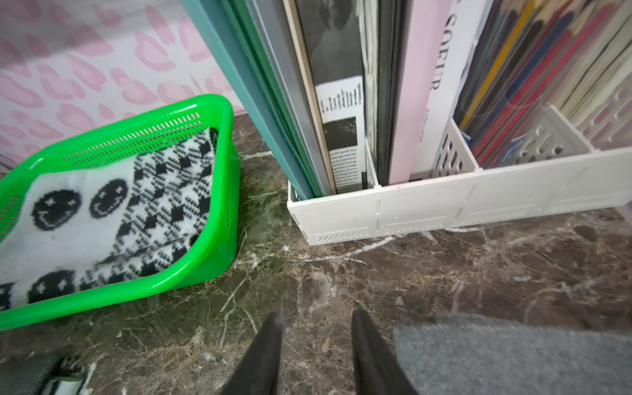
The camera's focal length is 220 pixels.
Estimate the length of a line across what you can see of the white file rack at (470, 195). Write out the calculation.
Real size ≈ 10.4 cm
Edges: (452, 122), (465, 225)
Apparent size = √((465 - 452)² + (225 - 122)²) = 104 px
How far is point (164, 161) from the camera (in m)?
0.327
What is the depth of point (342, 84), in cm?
17.6
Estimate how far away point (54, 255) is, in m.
0.288
